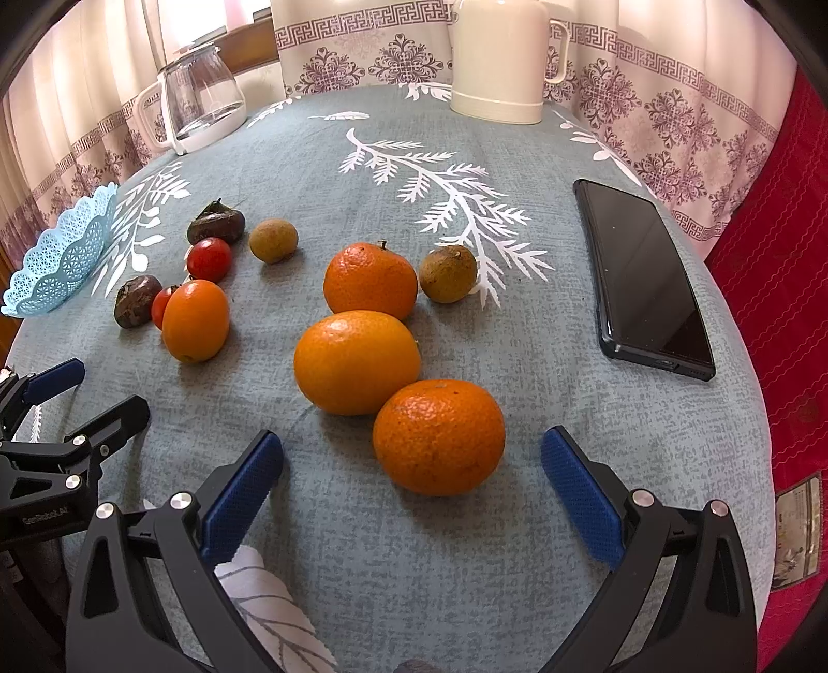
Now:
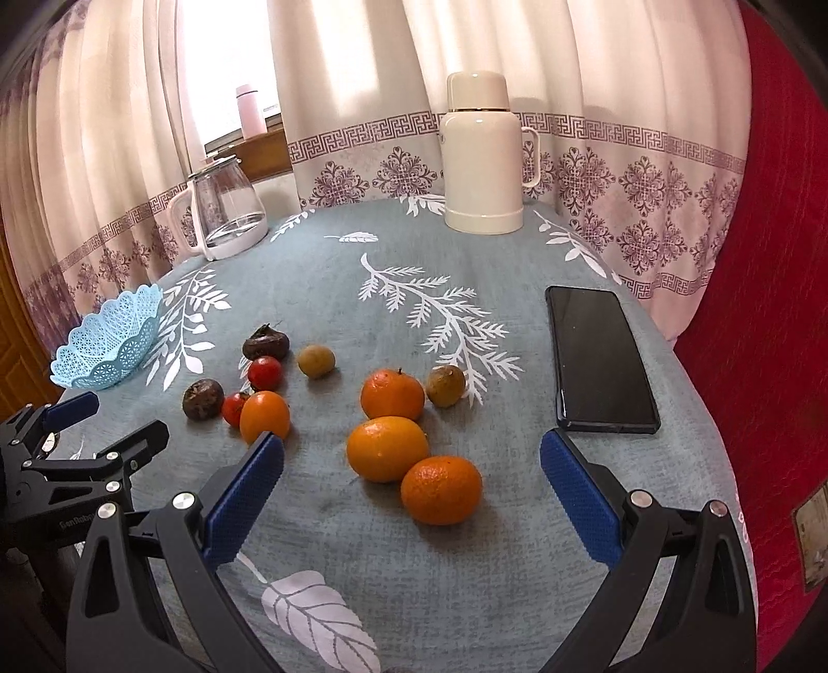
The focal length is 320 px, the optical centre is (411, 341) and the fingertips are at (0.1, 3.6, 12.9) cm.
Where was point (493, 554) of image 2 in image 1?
[510, 543]
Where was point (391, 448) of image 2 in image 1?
[362, 361]
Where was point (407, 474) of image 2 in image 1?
[384, 406]
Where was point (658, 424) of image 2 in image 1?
[713, 369]
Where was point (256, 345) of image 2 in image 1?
[201, 226]
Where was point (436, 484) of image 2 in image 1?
[433, 433]
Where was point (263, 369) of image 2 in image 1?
[204, 254]
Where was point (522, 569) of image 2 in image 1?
[548, 566]
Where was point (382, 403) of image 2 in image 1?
[353, 290]
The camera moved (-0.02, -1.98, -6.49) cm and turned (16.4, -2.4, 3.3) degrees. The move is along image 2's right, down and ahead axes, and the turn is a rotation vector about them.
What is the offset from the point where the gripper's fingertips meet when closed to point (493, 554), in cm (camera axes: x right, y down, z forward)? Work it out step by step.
Match in image 1: (510, 543)
Lens distortion: too large to triangulate
Depth by eye ≈ 12.7 cm
Right of the camera ≈ 4.0 cm
Down from the camera ≈ 10.4 cm
Offset = (right, down, depth) - fingertips = (4.0, 10.4, 12.7) - (0.1, 3.6, 12.9) = (3.9, 6.8, -0.2) cm
Would the fingertips close on that exact spot? no
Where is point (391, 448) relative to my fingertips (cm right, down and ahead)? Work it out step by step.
Match in image 1: (362, 361)
Lens distortion: small
Without the rotation = (362, 361) rotated by (-16.4, 2.4, -3.3) degrees = (377, 460)
Shift in x = 377 - 391 = -14 px
Pixels from centre = 377 - 411 = -34 px
Depth = (focal length × move right - pixels from centre × move ahead) / shift = (320 × (-0.02) - (-34) × (-6.49)) / (-14) = (-6.4 - 220.66) / (-14) = -227.06 / (-14) = 16.2 cm
Right of the camera ≈ -1.0 cm
Down from the camera ≈ 5.6 cm
Offset = (right, down, depth) - fingertips = (-1.0, 5.6, 16.2) - (0.1, 3.6, 12.9) = (-1.1, 2.0, 3.3) cm
Would the fingertips close on that exact spot? no
